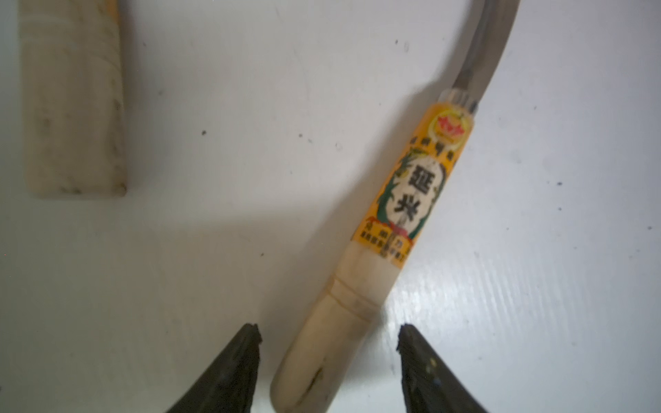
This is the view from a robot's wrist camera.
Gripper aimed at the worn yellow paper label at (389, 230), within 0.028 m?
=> nope
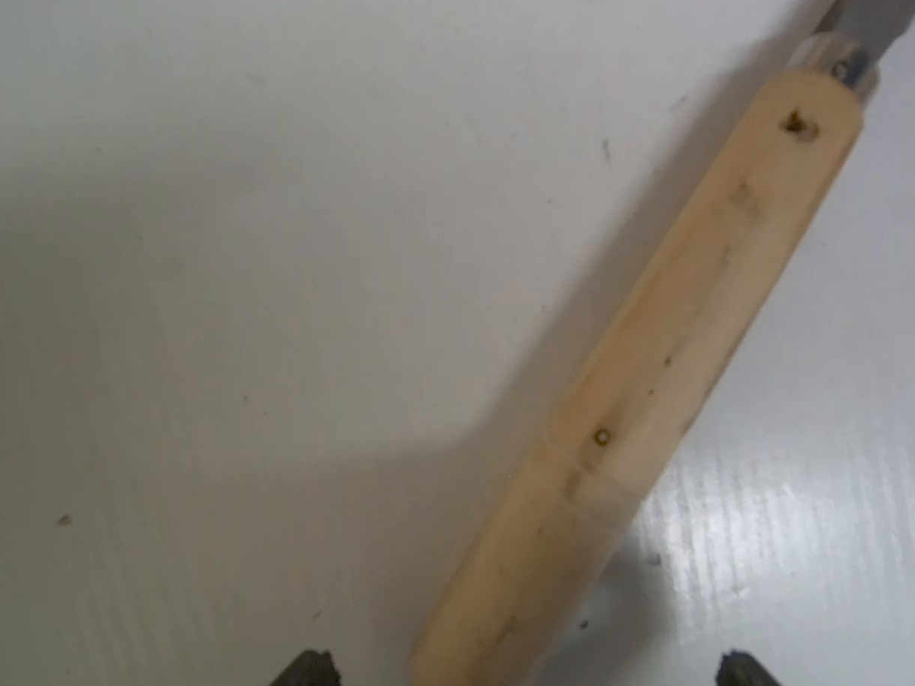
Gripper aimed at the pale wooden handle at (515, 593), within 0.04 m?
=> yep
